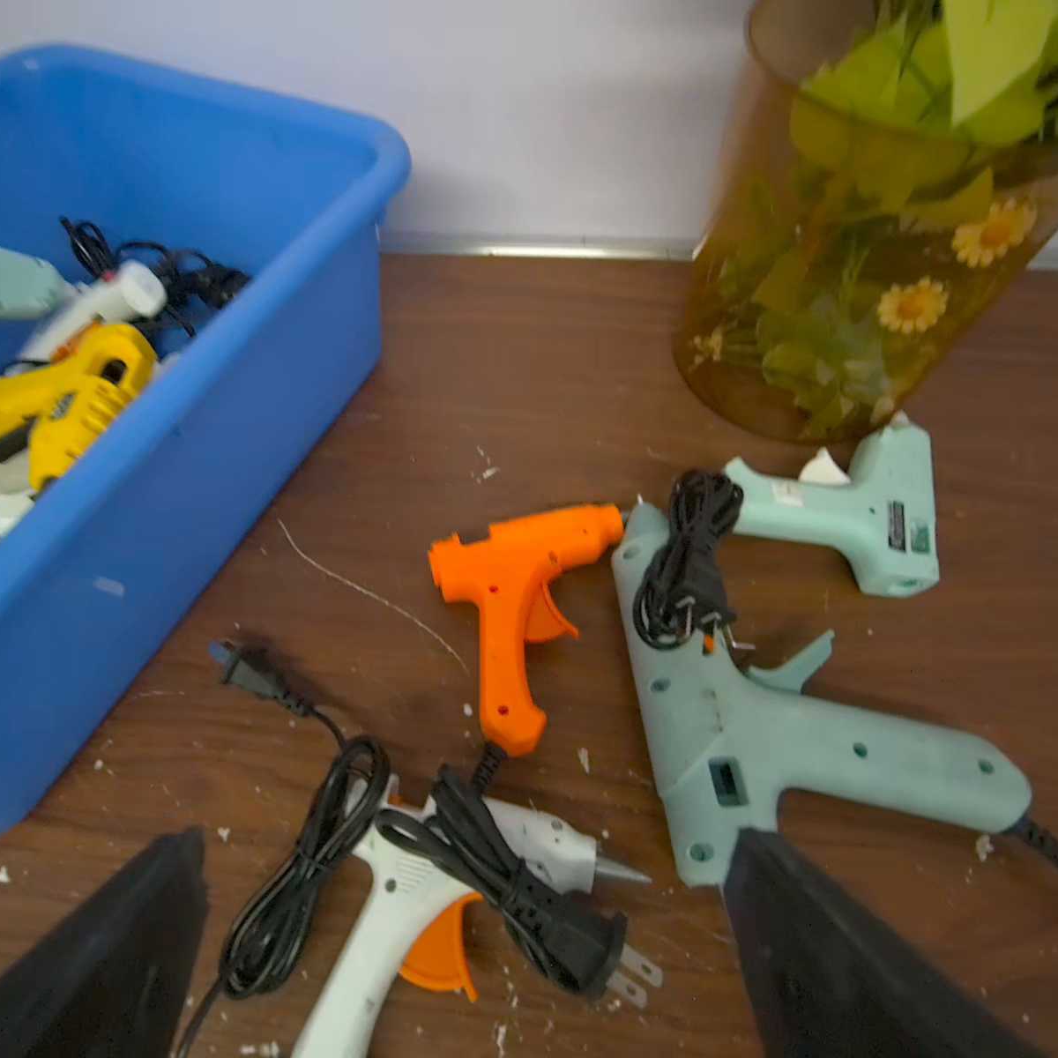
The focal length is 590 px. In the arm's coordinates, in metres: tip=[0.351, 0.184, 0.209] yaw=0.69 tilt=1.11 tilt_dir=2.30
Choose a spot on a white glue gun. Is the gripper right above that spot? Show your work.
White glue gun: pixel (397, 897)
Where the gripper would land: (499, 960)
Gap right in the picture ≈ -0.039 m
Gap up in the picture ≈ 0.018 m
Picture right, in the arm's axes = (cos(yaw), sin(yaw)) = (cos(0.69), sin(0.69)) = (0.771, 0.637)
Picture up, in the arm's axes = (-sin(yaw), cos(yaw)) = (-0.637, 0.771)
Move = gap right × picture right + gap up × picture up = -0.039 × (0.771, 0.637) + 0.018 × (-0.637, 0.771) = (-0.042, -0.011) m
New position = tip + move = (0.351, 0.184) + (-0.042, -0.011) = (0.309, 0.173) m
Distance to move = √((-0.042)² + (-0.011)²) = 0.043 m
Lined up (within 0.02 m)? 0.043 ≥ 0.02, so no
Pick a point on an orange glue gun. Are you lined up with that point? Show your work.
Orange glue gun: pixel (516, 597)
Where the gripper would land: (499, 960)
Gap right in the picture ≈ 0.016 m
Gap up in the picture ≈ 0.139 m
Picture right, in the arm's axes = (cos(yaw), sin(yaw)) = (cos(0.69), sin(0.69)) = (0.771, 0.637)
Picture up, in the arm's axes = (-sin(yaw), cos(yaw)) = (-0.637, 0.771)
Move = gap right × picture right + gap up × picture up = 0.016 × (0.771, 0.637) + 0.139 × (-0.637, 0.771) = (-0.076, 0.117) m
New position = tip + move = (0.351, 0.184) + (-0.076, 0.117) = (0.275, 0.301) m
Distance to move = √((-0.076)² + 0.117²) = 0.140 m
Lined up (within 0.02 m)? 0.140 ≥ 0.02, so no
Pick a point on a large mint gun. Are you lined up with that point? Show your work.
Large mint gun: pixel (763, 733)
Where the gripper would land: (499, 960)
Gap right in the picture ≈ 0.113 m
Gap up in the picture ≈ 0.071 m
Picture right, in the arm's axes = (cos(yaw), sin(yaw)) = (cos(0.69), sin(0.69)) = (0.771, 0.637)
Picture up, in the arm's axes = (-sin(yaw), cos(yaw)) = (-0.637, 0.771)
Move = gap right × picture right + gap up × picture up = 0.113 × (0.771, 0.637) + 0.071 × (-0.637, 0.771) = (0.042, 0.127) m
New position = tip + move = (0.351, 0.184) + (0.042, 0.127) = (0.393, 0.311) m
Distance to move = √(0.042² + 0.127²) = 0.134 m
Lined up (within 0.02 m)? 0.134 ≥ 0.02, so no
